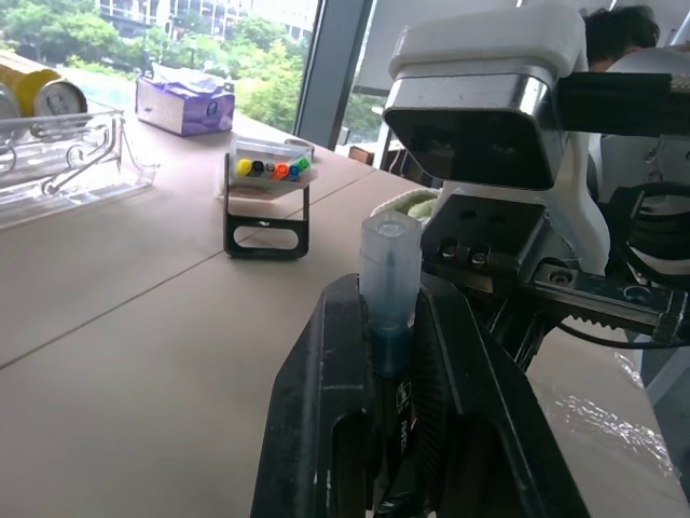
camera to point column 107, row 289 distance pls
Answer: 28.2 cm
depth from camera for point column 542, row 419
Answer: 5.9 cm
distance from camera to point column 182, row 226?
Answer: 38.0 cm
Would you say point column 156, row 94 lies more than 110 cm from where the camera is? Answer yes or no.
Answer: no
